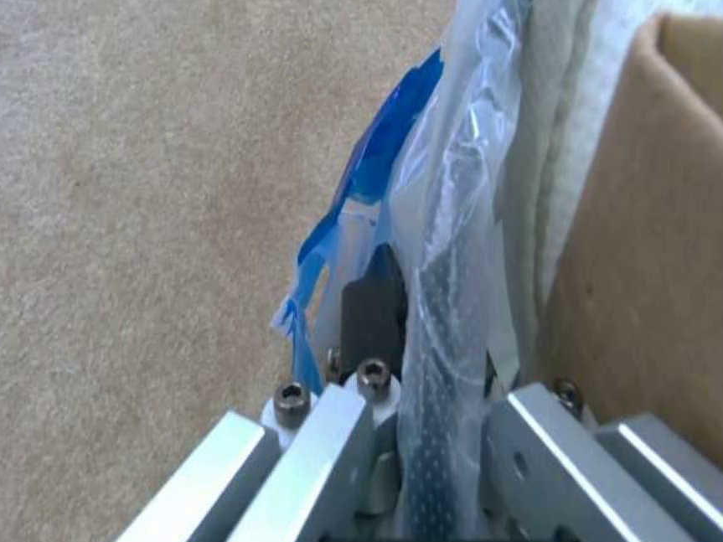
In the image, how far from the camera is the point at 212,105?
0.429 m

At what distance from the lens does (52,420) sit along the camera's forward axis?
316mm

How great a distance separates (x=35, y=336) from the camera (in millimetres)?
329

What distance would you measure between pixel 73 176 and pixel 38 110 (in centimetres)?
6.3

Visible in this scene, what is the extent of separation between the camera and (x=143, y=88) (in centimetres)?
41.5

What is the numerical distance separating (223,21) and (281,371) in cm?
30.6

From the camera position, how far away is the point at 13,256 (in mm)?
342

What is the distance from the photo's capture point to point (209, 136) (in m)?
0.419

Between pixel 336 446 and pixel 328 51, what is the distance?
468 millimetres

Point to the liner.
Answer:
[438, 308]

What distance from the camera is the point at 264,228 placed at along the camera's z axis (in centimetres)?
40.7

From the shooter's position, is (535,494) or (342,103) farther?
(342,103)

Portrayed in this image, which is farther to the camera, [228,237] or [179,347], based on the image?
[228,237]

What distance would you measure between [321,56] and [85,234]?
0.287m

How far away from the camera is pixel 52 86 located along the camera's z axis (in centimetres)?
39.2

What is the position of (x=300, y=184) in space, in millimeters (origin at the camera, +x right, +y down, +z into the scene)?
(-64, -68, 431)

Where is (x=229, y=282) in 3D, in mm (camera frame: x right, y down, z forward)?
(-123, 8, 383)

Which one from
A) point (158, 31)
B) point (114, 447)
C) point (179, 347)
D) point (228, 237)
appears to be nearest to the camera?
point (114, 447)
